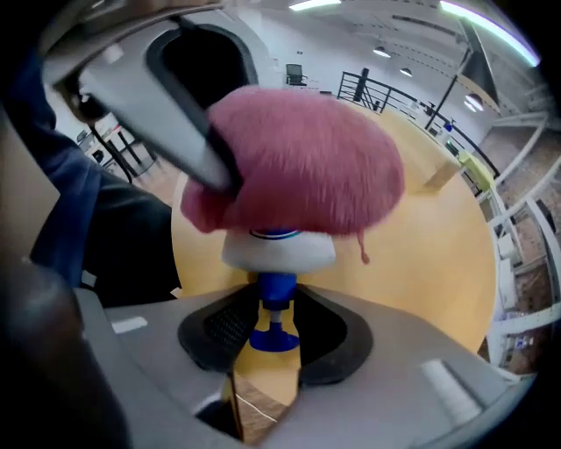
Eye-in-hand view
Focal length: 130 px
Which is closer to where the photo was taken from, the cloth at (306, 166) or the surface at (287, 248)?
=> cloth at (306, 166)
So how far away from us is the surface at (301, 261) in this picture (mm)?
=> 82
What's the range from the camera to the surface at (166, 197) (mm)?
=> 1272
Relative to the camera, is the surface at (245, 217) nearer than the surface at (352, 160)? Answer yes or no.
=> No
Tell which is farther away: the surface at (214, 153) or the surface at (262, 317).
=> surface at (262, 317)
For the log: distance between the surface at (166, 197) and the surface at (262, 317) (mm)?
=> 1781
